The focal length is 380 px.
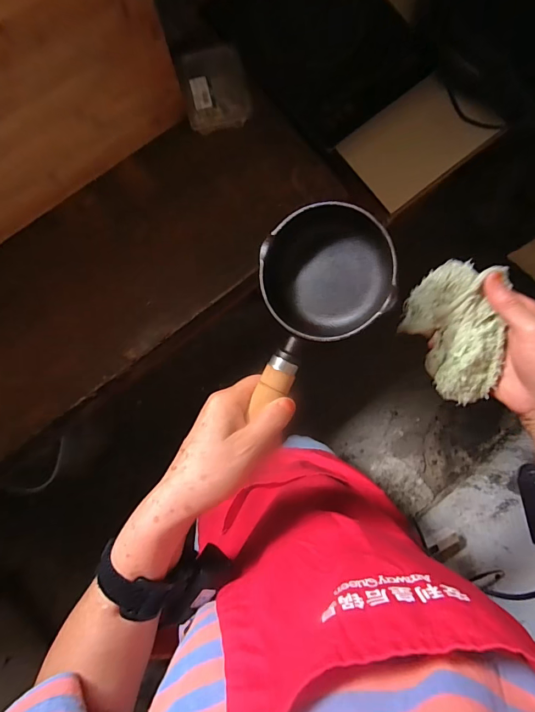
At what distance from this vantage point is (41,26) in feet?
1.525

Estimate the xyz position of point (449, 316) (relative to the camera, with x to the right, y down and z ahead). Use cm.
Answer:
(16.8, -3.7, 35.1)

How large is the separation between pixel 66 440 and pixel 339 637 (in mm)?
1119

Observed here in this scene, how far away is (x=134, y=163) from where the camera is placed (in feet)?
2.180

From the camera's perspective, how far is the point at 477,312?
34.0 cm

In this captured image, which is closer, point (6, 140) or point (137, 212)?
point (6, 140)

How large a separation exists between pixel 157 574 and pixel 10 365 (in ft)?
1.712

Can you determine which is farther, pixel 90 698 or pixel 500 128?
pixel 500 128

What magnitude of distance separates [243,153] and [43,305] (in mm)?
439

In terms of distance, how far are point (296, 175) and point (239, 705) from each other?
69.7 centimetres

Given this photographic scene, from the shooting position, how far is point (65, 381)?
2.127ft

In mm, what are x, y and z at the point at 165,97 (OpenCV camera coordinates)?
(-167, -422, 620)

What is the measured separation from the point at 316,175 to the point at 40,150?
0.441 meters

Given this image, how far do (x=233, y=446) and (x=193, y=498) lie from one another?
0.156 ft

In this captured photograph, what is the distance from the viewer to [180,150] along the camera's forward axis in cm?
65.4

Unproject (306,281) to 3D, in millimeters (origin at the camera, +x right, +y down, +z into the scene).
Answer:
(35, -68, 342)

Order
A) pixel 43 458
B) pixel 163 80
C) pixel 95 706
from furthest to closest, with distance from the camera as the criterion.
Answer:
pixel 43 458 > pixel 163 80 > pixel 95 706

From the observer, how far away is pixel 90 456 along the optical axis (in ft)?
4.110

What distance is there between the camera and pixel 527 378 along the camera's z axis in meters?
0.323

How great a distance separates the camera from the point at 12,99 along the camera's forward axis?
19.62 inches

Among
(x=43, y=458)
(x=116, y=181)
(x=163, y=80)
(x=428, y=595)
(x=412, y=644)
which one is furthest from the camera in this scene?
(x=43, y=458)

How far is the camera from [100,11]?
0.484 m

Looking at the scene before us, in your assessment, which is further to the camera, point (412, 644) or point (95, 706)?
point (95, 706)
